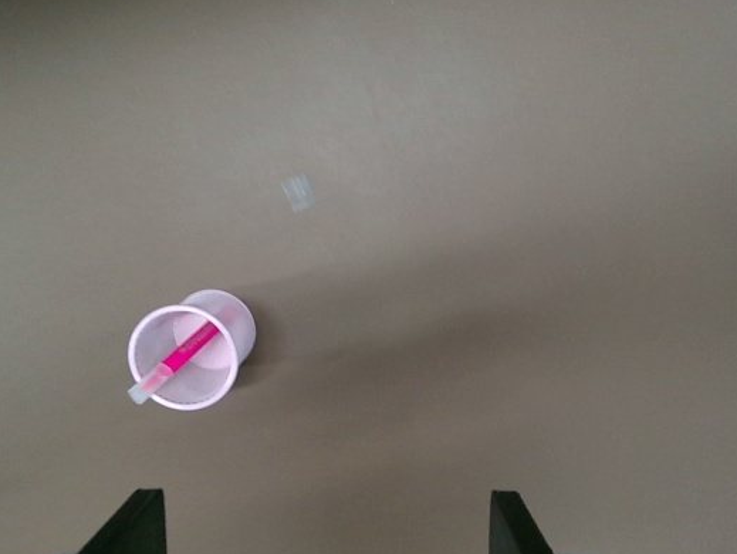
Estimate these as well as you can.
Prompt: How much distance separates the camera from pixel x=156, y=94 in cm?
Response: 50.0 cm.

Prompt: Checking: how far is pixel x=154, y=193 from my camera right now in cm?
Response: 51.6 cm.

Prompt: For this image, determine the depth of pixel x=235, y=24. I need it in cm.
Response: 48.9 cm.

